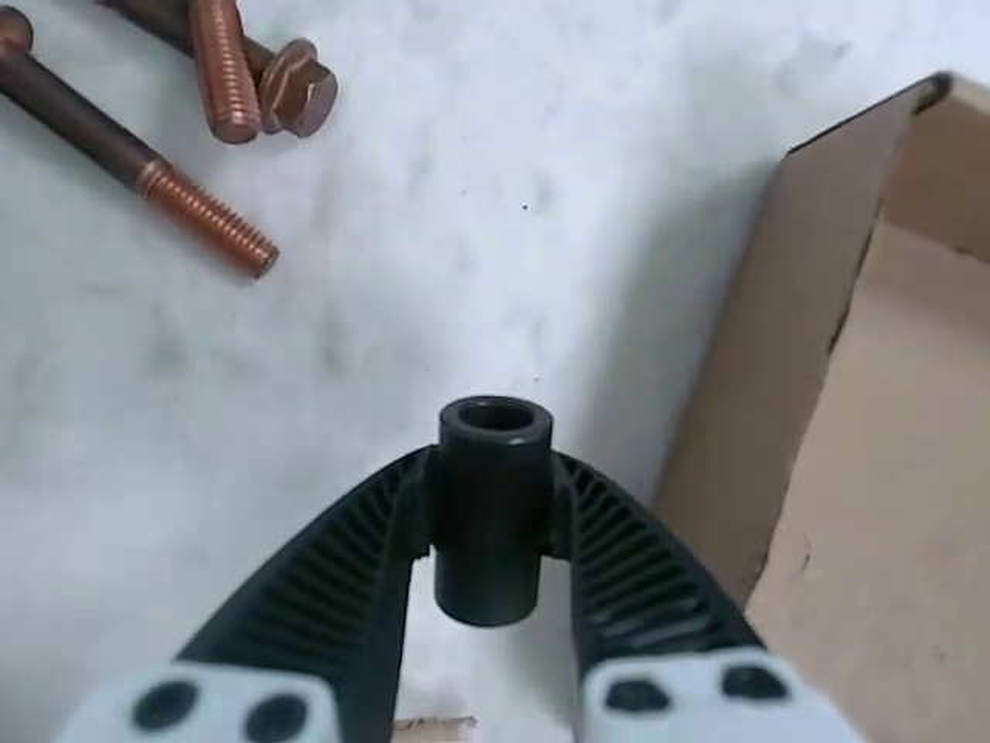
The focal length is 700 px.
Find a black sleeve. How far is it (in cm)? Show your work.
Position in the image: (494, 520)
Opposite edges: (482, 627), (500, 397)
Span in pixels = √((500 - 482)² + (627 - 397)²) = 231 px
True span ≈ 4.1 cm
Depth = focal length × true span / span in pixels = 700 × 4.1 / 231 = 12.4 cm
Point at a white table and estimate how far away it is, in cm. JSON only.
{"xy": [464, 232], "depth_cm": 16.8}
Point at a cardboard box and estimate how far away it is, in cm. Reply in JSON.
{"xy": [774, 355], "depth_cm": 15.2}
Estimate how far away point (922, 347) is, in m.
0.196
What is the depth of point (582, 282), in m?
0.173
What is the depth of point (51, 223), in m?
0.149
